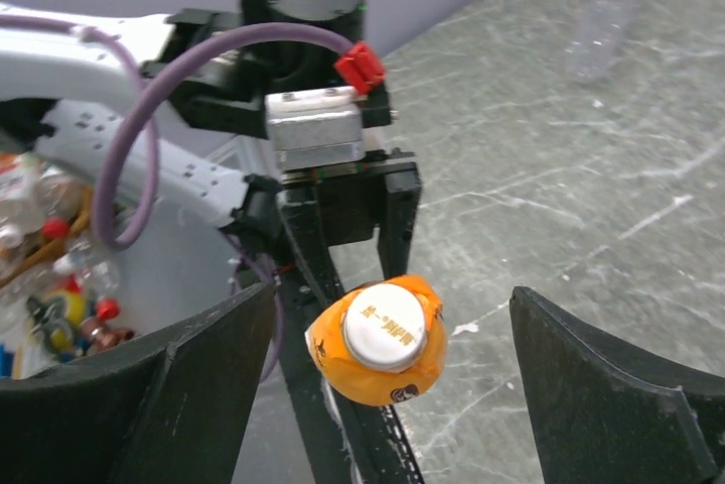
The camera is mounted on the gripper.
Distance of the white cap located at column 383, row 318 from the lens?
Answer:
about 161 millimeters
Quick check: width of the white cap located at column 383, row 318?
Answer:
about 31 millimeters
